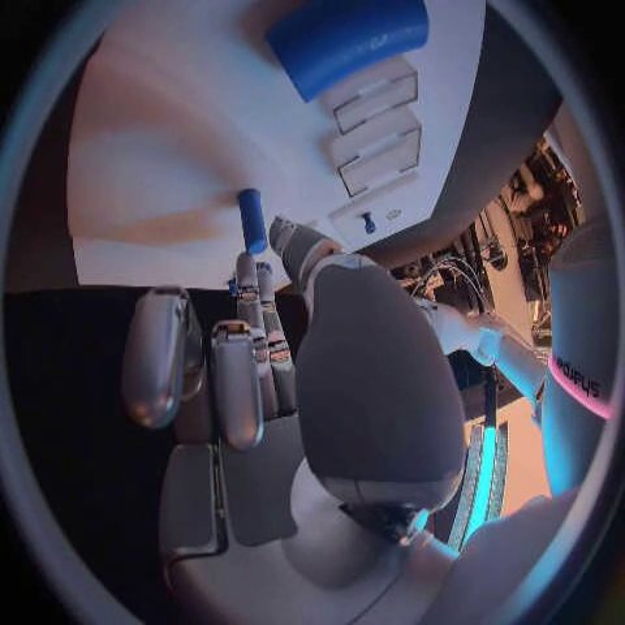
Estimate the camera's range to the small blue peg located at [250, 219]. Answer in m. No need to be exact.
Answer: 0.11 m.
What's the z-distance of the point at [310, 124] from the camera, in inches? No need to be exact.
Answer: Maybe 4 in.
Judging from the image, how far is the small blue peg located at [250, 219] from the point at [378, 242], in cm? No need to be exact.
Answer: approx 30 cm
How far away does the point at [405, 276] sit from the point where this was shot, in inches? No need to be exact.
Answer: Somewhere near 62 in.
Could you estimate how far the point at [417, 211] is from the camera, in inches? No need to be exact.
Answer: 10 in or so.
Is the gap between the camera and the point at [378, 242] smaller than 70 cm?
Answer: Yes.
